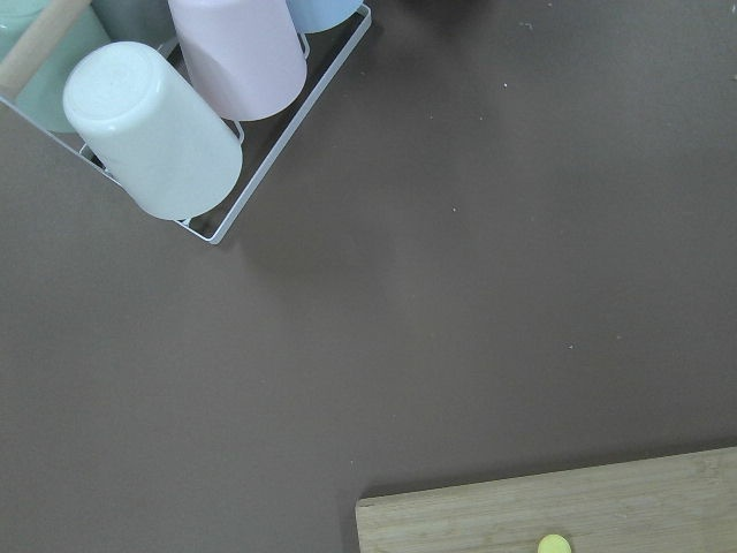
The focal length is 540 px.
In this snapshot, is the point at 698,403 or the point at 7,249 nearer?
the point at 698,403

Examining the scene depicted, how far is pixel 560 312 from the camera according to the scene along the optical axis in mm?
400

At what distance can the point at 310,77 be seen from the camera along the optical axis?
1.421ft

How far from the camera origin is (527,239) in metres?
0.410

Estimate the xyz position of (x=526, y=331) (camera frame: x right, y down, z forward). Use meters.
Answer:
(0.117, 0.038, 0.399)

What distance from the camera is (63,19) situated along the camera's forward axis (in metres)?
0.267

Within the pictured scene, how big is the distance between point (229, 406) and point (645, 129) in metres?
0.385

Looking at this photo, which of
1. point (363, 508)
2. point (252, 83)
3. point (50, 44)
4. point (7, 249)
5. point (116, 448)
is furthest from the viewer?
point (7, 249)

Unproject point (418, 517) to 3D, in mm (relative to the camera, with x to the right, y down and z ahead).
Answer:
(34, 164, 370)

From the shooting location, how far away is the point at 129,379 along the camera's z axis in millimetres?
406

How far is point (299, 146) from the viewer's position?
1.407 ft

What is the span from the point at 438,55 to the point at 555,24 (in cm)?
9.9

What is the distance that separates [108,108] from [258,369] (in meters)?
0.210

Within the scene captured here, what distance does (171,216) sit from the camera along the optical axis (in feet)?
1.077

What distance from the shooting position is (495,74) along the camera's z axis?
431mm

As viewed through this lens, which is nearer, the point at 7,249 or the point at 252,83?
the point at 252,83

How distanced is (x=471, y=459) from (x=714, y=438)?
17.4 cm

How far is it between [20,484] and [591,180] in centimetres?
49.0

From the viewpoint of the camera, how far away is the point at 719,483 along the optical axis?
361mm

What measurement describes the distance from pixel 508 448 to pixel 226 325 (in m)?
0.228

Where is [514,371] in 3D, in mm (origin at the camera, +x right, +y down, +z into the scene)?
(107, 68, 395)

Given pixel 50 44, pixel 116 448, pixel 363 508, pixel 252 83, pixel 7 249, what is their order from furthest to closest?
pixel 7 249, pixel 116 448, pixel 363 508, pixel 252 83, pixel 50 44
